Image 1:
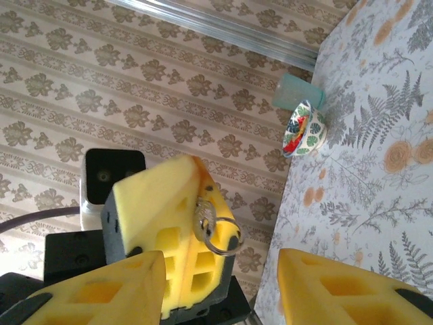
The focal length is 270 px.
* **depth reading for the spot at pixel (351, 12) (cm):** 58.1
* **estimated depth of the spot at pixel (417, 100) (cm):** 30.7
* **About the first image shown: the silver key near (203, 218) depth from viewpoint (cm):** 9.9
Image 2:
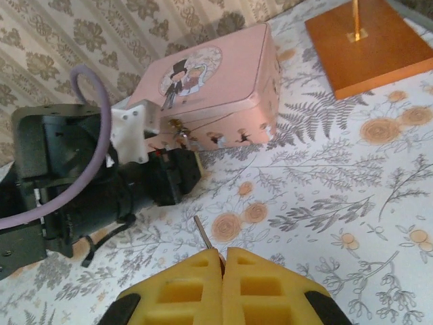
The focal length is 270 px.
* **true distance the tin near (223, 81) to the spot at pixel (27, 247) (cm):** 28.1
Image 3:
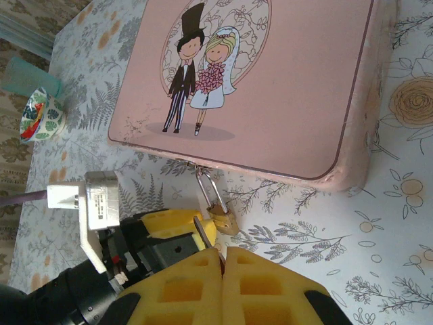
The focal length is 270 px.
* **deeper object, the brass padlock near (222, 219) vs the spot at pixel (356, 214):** brass padlock near (222, 219)
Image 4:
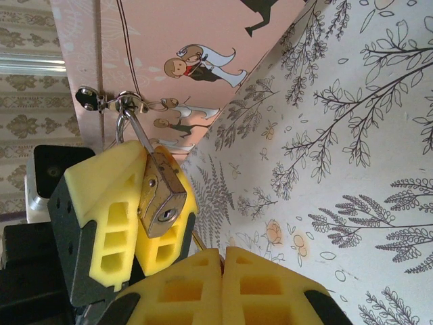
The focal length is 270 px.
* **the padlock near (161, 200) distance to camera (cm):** 10.7
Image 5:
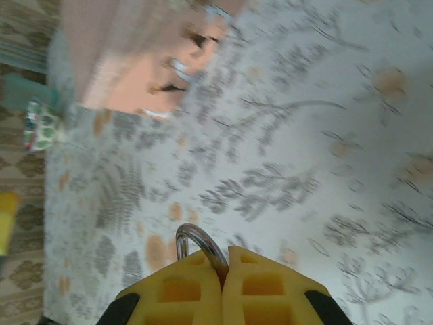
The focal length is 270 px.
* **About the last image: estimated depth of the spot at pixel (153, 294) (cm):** 6.4
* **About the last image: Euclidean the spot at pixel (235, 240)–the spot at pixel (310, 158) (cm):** 8.5
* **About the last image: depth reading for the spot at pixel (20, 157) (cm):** 71.1
